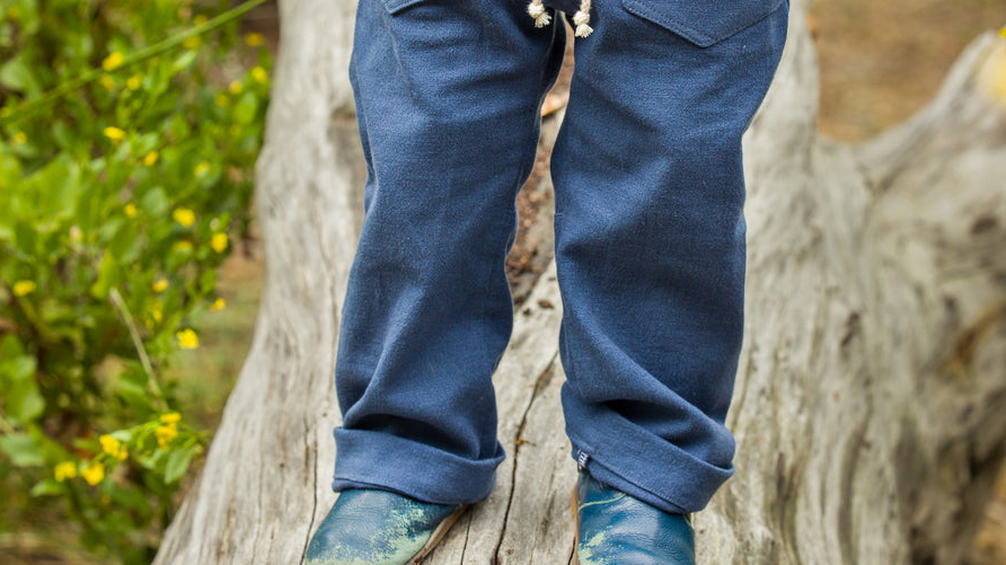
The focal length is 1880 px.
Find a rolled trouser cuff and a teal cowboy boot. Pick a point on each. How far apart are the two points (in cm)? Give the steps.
Rolled trouser cuff: at (411, 467), depth ~ 112.1 cm
Teal cowboy boot: at (372, 539), depth ~ 109.5 cm
Difference across the image ~ 4.2 cm
Depth difference = 112.1 - 109.5 = 2.6 cm
Straight-line distance = sqrt(difference across the image**2 + depth difference**2) = sqrt(4.2**2 + 2.6**2) = 4.9 cm
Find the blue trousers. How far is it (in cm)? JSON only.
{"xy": [607, 137], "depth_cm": 108.0}
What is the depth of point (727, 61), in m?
1.056
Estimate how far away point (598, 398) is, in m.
1.114
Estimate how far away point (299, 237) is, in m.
1.439
